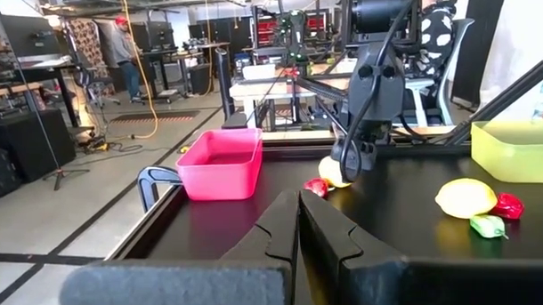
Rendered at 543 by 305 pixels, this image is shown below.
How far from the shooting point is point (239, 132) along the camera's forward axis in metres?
0.616

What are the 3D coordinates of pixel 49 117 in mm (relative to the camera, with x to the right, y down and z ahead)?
(-2217, -346, 2863)

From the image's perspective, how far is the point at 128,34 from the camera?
176.08 inches

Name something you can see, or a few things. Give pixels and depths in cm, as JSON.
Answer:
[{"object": "lemon", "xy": [332, 172], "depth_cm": 46.6}]

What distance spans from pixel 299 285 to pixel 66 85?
4.293 meters

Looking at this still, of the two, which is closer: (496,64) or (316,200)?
(316,200)

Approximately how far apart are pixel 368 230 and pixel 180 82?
5511 mm

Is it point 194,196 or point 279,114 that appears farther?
point 279,114

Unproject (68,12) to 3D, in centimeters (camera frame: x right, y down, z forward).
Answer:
(-273.8, -190.1, 387.9)

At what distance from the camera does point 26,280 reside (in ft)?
4.962

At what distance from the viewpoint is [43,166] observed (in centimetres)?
279.2

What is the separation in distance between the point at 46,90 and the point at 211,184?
413.6 centimetres

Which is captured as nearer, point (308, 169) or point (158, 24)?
point (308, 169)

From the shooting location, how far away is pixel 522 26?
8.196 feet

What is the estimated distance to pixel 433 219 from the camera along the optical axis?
1.270 feet

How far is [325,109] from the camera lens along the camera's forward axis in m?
0.404

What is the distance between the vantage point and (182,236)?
399 mm

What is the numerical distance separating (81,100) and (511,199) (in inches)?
175.21
